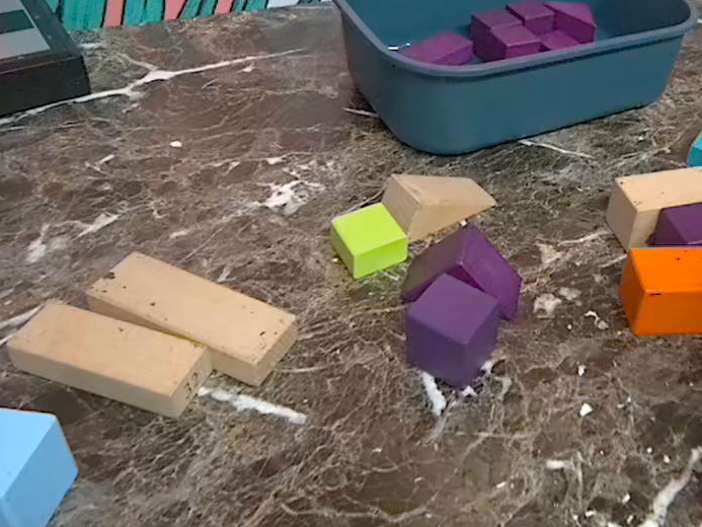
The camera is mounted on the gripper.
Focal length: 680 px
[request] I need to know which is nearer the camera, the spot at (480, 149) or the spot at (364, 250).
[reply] the spot at (364, 250)
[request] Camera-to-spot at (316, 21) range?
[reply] 22 in
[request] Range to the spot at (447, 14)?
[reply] 21 in
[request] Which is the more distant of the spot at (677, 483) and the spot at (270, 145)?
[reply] the spot at (270, 145)
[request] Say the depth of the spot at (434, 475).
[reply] 11 in
